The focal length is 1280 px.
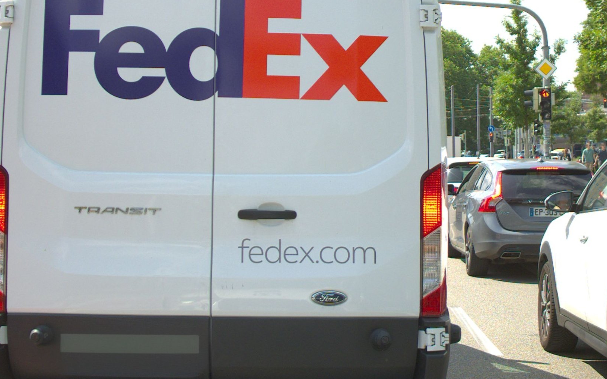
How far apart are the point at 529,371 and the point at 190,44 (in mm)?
4831

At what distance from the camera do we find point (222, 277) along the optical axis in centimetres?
517

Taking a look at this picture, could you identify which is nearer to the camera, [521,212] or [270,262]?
[270,262]

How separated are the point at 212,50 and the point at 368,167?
2.60ft

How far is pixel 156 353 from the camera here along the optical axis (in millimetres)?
5170

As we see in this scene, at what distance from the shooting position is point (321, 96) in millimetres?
5198

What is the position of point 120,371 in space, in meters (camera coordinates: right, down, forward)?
(-0.75, 0.74, 5.22)

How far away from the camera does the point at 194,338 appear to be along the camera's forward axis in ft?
16.8

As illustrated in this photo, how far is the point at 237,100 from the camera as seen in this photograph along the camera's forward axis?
17.0 feet

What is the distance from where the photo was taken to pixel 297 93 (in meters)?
5.22

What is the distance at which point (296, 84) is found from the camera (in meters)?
5.23

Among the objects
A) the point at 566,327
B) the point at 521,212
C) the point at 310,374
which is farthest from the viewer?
the point at 521,212

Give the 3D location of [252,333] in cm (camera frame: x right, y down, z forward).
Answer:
(-20, 57, 509)

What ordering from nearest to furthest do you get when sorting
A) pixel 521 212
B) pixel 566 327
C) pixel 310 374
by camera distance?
pixel 310 374
pixel 566 327
pixel 521 212

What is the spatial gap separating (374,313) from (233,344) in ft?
1.91

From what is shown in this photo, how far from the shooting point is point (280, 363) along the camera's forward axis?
5.12 metres

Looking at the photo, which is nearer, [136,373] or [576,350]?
[136,373]

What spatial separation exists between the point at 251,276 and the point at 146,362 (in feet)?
1.79

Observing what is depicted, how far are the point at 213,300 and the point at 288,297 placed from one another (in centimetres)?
30

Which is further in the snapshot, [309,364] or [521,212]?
[521,212]

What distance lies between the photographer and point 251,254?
16.9 feet

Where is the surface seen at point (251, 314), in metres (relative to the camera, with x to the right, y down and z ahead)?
(-0.21, 0.50, 5.14)

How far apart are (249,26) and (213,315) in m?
1.18
